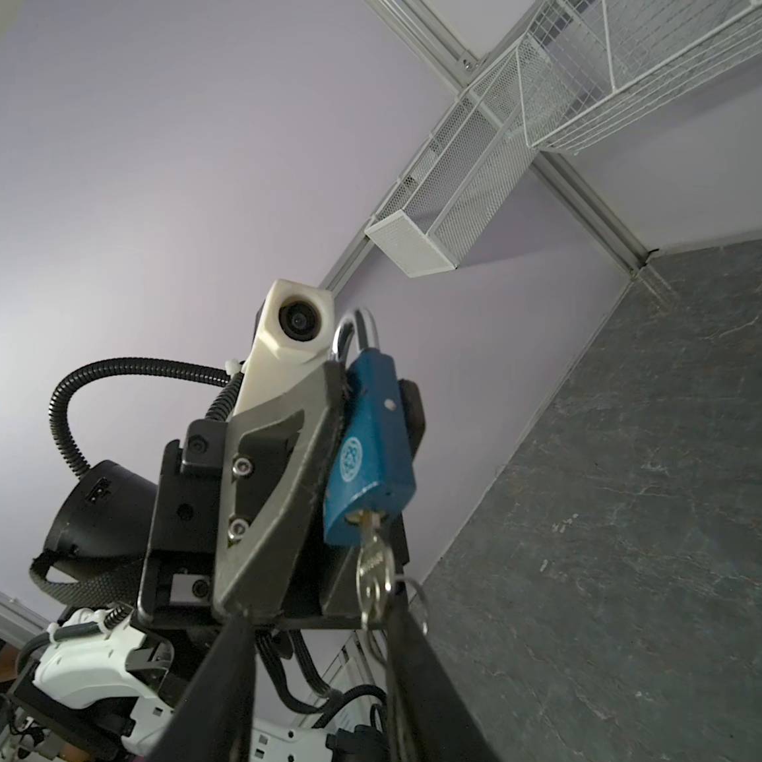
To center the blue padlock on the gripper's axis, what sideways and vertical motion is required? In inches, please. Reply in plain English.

Slide 1 inch right and 1 inch up.

